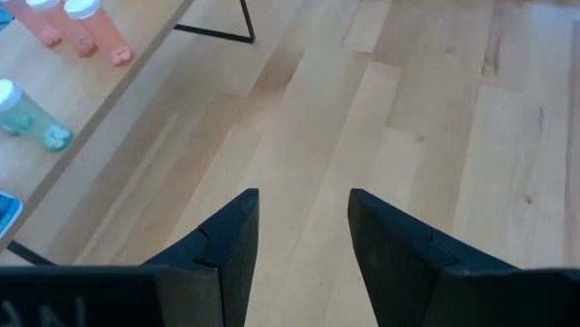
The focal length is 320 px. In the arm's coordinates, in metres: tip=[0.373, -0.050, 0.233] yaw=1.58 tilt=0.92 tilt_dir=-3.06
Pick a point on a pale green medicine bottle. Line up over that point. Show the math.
Pale green medicine bottle: at (6, 104)
Where the gripper would land: (311, 304)
Gap right in the image ≈ -0.196 m
Gap up in the image ≈ 0.099 m
Image right, in the arm's axes = (cos(yaw), sin(yaw)) = (cos(1.58), sin(1.58)) = (-0.009, 1.000)
Image up, in the arm's axes = (-sin(yaw), cos(yaw)) = (-1.000, -0.009)
Move = gap right · image right + gap up · image up = -0.196 · (-0.009, 1.000) + 0.099 · (-1.000, -0.009) = (-0.097, -0.197) m
Target = tip + move = (0.373, -0.050) + (-0.097, -0.197) = (0.276, -0.247) m
Length of the move = √((-0.097)² + (-0.197)²) = 0.220 m
Already lined up (within 0.02 m)? 0.220 ≥ 0.02, so no
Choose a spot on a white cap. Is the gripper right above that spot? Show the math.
White cap: at (82, 6)
Where the gripper would land: (311, 304)
Gap right in the image ≈ -0.166 m
Gap up in the image ≈ 0.190 m
Image right, in the arm's axes = (cos(yaw), sin(yaw)) = (cos(1.58), sin(1.58)) = (-0.009, 1.000)
Image up, in the arm's axes = (-sin(yaw), cos(yaw)) = (-1.000, -0.009)
Move = gap right · image right + gap up · image up = -0.166 · (-0.009, 1.000) + 0.190 · (-1.000, -0.009) = (-0.189, -0.168) m
Target = tip + move = (0.373, -0.050) + (-0.189, -0.168) = (0.184, -0.218) m
Length of the move = √((-0.189)² + (-0.168)²) = 0.253 m
Lined up (within 0.02 m)? 0.253 ≥ 0.02, so no
